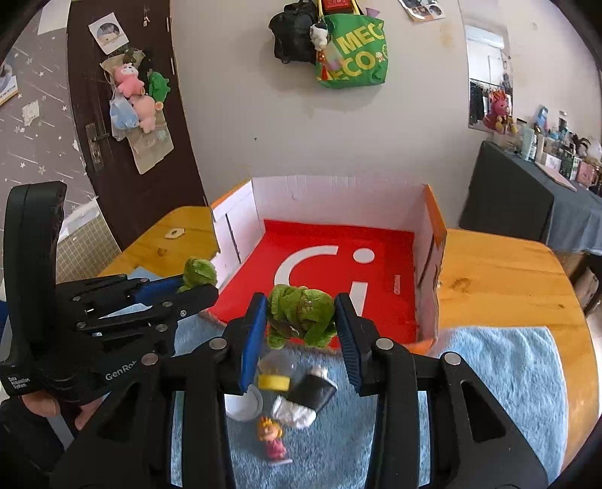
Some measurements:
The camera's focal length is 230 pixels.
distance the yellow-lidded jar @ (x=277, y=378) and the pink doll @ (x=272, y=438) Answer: 2.3 inches or so.
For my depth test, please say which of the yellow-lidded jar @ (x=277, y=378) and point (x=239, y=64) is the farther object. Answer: Point (x=239, y=64) lies farther out.
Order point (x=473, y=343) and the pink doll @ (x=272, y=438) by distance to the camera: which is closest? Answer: The pink doll @ (x=272, y=438) is the nearer one.
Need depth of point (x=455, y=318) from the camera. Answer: It's 8.9 inches away.
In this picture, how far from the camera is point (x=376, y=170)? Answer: Around 46.9 inches.
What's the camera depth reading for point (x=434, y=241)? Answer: 9.0 inches from the camera.
